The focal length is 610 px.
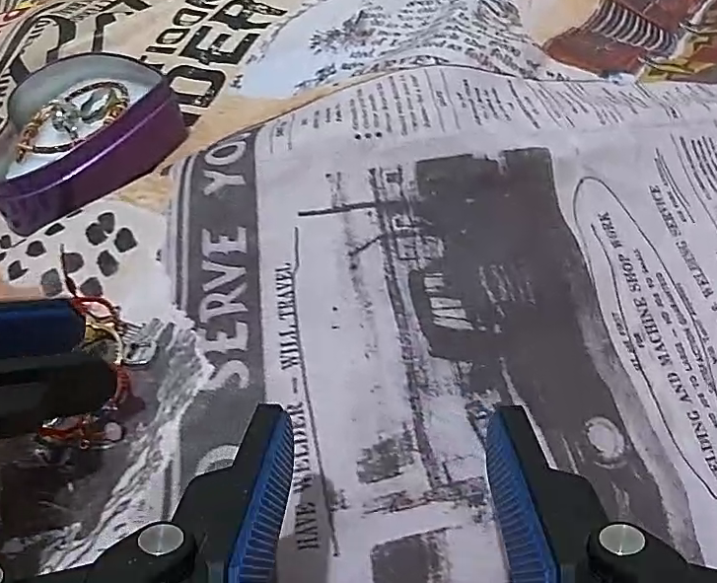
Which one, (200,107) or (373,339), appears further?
(200,107)

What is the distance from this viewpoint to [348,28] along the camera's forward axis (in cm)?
32.0

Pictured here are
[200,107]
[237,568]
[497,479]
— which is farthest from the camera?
[200,107]

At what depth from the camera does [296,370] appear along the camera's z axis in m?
0.170

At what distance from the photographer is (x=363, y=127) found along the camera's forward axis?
8.92 inches

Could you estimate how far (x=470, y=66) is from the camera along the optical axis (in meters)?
0.257

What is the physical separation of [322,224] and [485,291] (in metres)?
0.060

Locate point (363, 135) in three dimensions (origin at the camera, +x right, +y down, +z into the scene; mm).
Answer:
(2, -59, 226)

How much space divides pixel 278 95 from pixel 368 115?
3.25 inches

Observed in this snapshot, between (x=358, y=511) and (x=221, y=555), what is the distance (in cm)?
6.6

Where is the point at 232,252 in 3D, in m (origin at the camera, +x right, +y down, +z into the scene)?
(-0.043, -0.013, 0.203)

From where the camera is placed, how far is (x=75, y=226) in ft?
0.693

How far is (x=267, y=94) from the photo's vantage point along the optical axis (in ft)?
0.970

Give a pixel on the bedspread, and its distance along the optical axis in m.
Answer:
[601, 212], 0.223 m

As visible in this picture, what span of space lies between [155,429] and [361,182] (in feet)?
0.374

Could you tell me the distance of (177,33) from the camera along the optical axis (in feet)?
1.103

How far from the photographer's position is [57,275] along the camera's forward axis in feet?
0.651

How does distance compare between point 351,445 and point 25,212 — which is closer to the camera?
point 351,445
